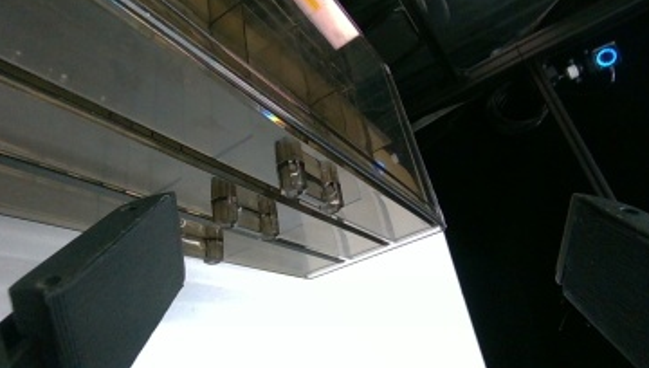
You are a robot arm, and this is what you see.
Prompt: Roughly how far is the point at <213, 323> from the box wall at <136, 101> in the actual scene? Tell me briefly.
Response: Around 134 millimeters, point to point.

Prompt: Say the depth of the point at <644, 314>. Tell me briefly.
Response: Close to 67 millimeters.

Prompt: Is the box wall at <136, 101> more in the foreground than the point at <552, 9>?
Response: yes

Prompt: please estimate depth for the point at <211, 78>
Tell me briefly.
Response: That's 101 millimeters.

